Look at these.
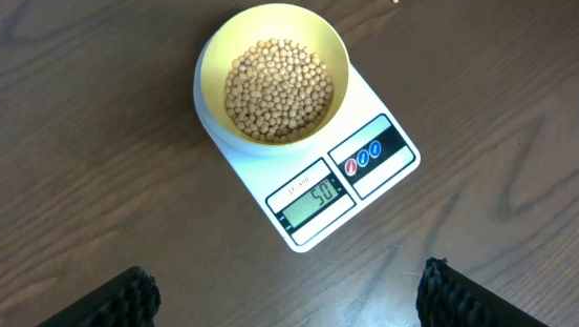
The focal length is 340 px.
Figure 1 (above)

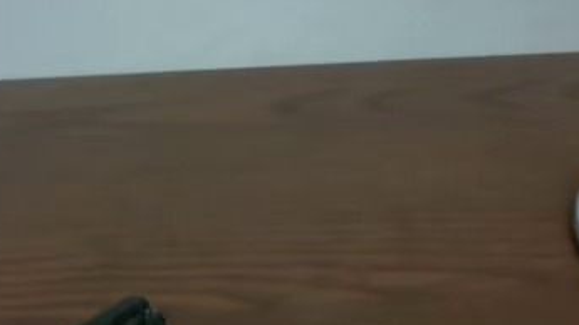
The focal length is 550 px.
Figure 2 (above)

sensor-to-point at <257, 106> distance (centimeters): 53.6
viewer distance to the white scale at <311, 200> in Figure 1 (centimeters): 31.6
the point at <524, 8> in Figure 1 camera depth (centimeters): 36.5
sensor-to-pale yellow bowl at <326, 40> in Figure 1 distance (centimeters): 28.7
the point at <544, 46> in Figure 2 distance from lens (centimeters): 59.2
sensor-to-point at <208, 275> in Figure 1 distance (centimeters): 32.5
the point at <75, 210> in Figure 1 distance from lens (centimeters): 33.7
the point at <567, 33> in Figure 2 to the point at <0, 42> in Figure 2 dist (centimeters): 61.6
